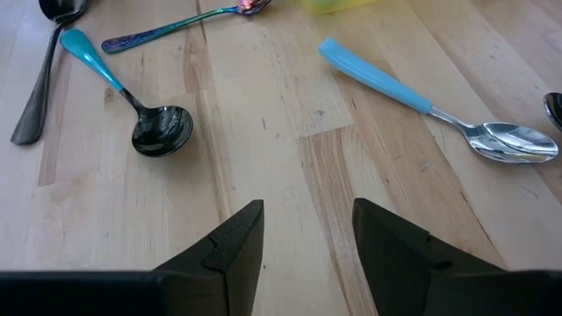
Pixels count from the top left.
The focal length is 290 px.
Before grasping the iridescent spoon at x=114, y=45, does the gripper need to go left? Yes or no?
yes
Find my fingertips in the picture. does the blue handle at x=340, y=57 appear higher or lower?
The blue handle at x=340, y=57 is higher in the picture.
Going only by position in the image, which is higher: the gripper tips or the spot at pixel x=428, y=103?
In the image, the spot at pixel x=428, y=103 appears higher than the gripper tips.
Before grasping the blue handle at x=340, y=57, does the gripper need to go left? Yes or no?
no
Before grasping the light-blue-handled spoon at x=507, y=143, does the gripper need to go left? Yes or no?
no
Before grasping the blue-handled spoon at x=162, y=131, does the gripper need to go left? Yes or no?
yes
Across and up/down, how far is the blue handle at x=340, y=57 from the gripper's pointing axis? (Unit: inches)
It's 1.2 inches right and 2.2 inches up.
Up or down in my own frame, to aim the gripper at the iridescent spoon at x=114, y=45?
The gripper should go up.
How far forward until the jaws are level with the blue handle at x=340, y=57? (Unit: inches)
Something like 4.7 inches.
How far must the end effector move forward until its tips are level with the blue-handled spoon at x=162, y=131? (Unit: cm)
8.1 centimeters forward.
